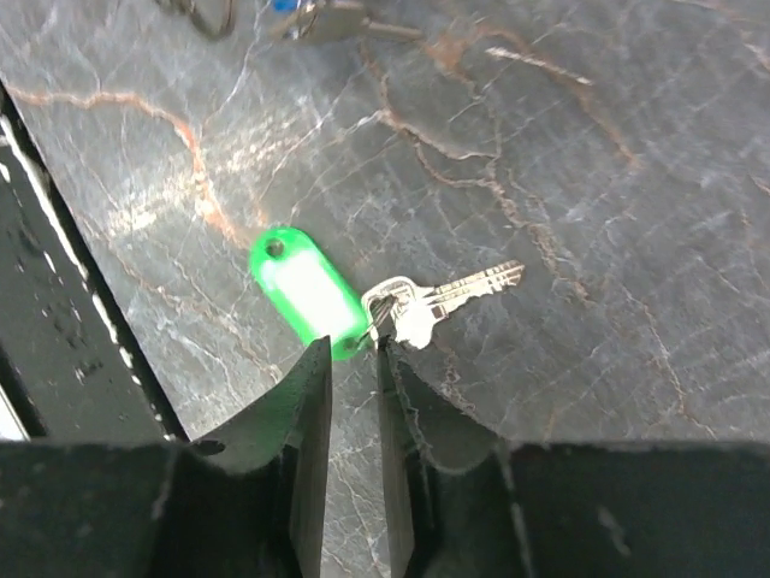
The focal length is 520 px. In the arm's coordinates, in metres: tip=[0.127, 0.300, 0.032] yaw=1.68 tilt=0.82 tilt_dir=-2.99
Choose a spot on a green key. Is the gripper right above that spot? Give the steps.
Green key: pixel (307, 289)
Where the gripper would land: (358, 335)
Gap right in the picture ~ -0.015 m
Gap up in the picture ~ 0.017 m
Picture right, in the arm's axes = (cos(yaw), sin(yaw)) = (cos(1.68), sin(1.68)) = (-0.109, 0.994)
Picture up, in the arm's axes = (-sin(yaw), cos(yaw)) = (-0.994, -0.109)
Move = gap right * picture right + gap up * picture up = -0.015 * (-0.109, 0.994) + 0.017 * (-0.994, -0.109) = (-0.015, -0.017) m
Target = tip + move = (0.127, 0.300) + (-0.015, -0.017) = (0.112, 0.283) m
Distance to move = sqrt((-0.015)**2 + (-0.017)**2) = 0.023 m
Lined up (within 0.02 m)? 0.023 >= 0.02, so no
